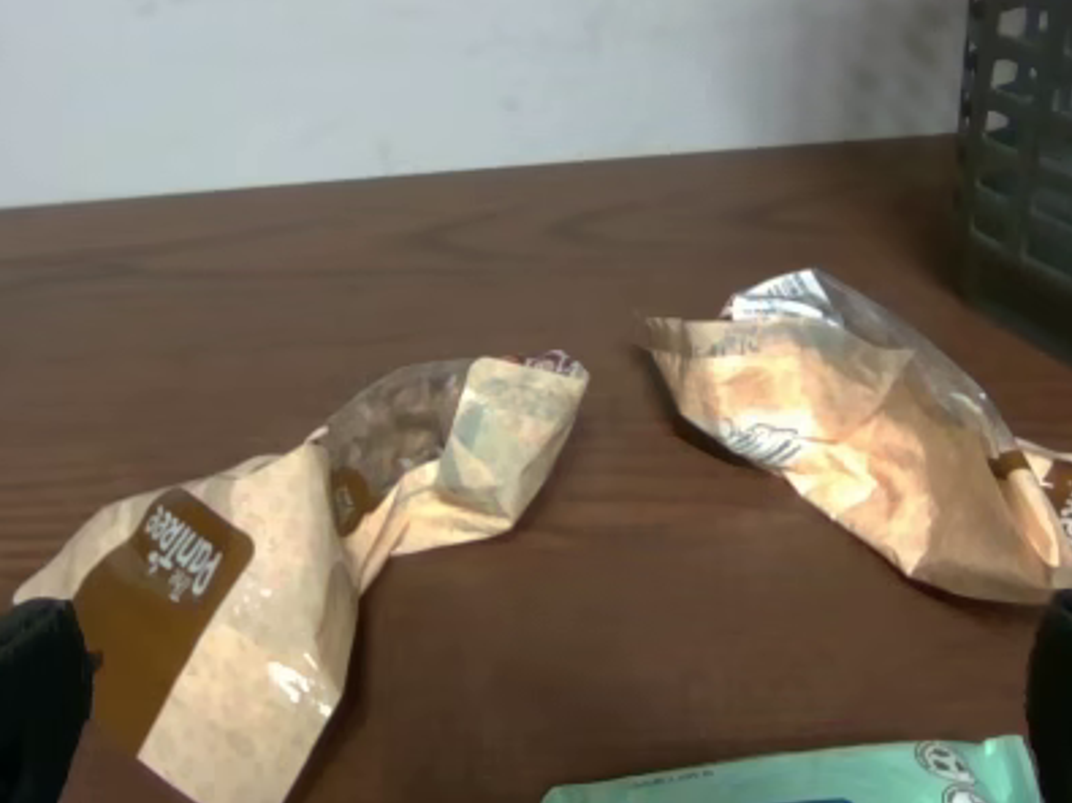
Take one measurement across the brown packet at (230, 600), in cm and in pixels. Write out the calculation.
Real size ≈ 14.9 cm
Opposite edges: (115, 742), (423, 363)
Apparent size = √((423 - 115)² + (742 - 363)²) = 488 px
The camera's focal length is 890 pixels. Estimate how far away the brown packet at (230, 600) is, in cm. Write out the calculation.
Distance = focal length × real size / apparent size = 890 × 14.9 / 488 = 27.2 cm
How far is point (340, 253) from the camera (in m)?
0.528
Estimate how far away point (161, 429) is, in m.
0.397
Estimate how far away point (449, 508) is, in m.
0.313
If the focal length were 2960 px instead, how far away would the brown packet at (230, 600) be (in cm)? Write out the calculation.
Distance = focal length × real size / apparent size = 2960 × 14.9 / 488 = 90.4 cm
